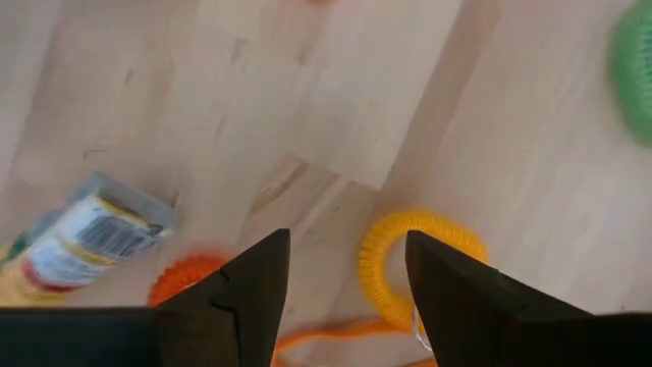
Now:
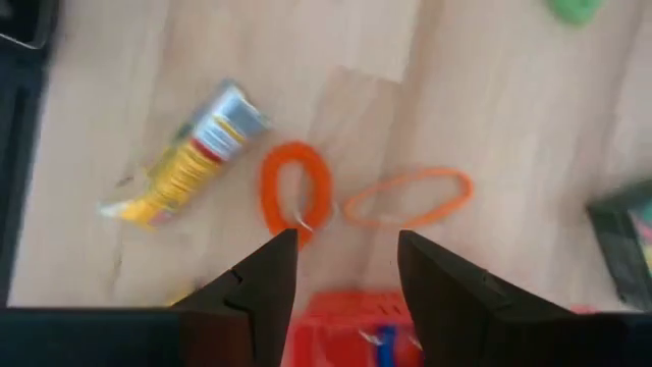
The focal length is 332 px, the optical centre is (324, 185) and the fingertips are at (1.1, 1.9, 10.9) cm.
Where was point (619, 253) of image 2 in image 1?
out of view
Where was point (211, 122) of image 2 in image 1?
[54, 245]
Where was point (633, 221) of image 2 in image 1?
out of view
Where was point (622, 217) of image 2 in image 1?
out of view
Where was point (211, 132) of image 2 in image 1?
[54, 258]
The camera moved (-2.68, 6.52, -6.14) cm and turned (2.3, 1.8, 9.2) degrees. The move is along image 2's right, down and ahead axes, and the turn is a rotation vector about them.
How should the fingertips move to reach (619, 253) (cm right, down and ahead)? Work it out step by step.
Match in image 1: out of view, so can't triangulate
Depth by eye ≈ 20.1 cm
Right of the camera ≈ 18.2 cm
Down from the camera ≈ 4.1 cm
From the fingertips = (right, down, depth) − fingertips = (18.2, 4.1, 20.1) − (1.1, 1.9, 10.9) = (17.1, 2.2, 9.2) cm
Is that point where the fingertips would close? no
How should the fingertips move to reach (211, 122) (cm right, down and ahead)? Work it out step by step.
Match in image 1: (54, 245)
Lens distortion: small
With the camera's turn undone = (54, 245) rotated by (-2.3, -1.8, -9.2) degrees = (48, 306)
Parallax in y = 306 − 122 = 184 px
Pixels from centre = 306 − 185 = 121 px
Depth = (focal length × move down − pixels from centre × move ahead) ÷ parallax = (332 × 6.52 − 121 × (-6.14)) ÷ 184 = (2164.64 − (-742.94)) ÷ 184 = 2907.58 ÷ 184 = 15.8 cm
Right of the camera = (x − centre x) × depth ÷ focal length = (211 − 324) × 15.8 ÷ 332 = -5.4 cm
Down from the camera = (y − centre y) × depth ÷ focal length = (122 − 185) × 15.8 ÷ 332 = -3.0 cm
From the fingertips = (right, down, depth) − fingertips = (-5.4, -3.0, 15.8) − (1.1, 1.9, 10.9) = (-6.5, -4.9, 4.9) cm
Is that point where the fingertips would close? no
